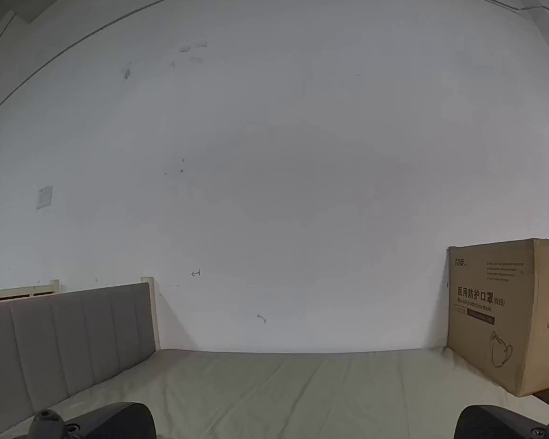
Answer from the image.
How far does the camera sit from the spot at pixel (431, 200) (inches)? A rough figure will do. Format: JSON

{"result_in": 47}

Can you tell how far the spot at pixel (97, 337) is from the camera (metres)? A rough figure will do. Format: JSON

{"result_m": 0.84}

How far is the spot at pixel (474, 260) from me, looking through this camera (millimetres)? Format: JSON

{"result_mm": 879}

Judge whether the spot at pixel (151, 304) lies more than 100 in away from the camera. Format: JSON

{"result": false}

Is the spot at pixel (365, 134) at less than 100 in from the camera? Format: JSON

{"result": true}

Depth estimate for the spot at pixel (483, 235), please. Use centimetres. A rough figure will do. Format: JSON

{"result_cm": 110}

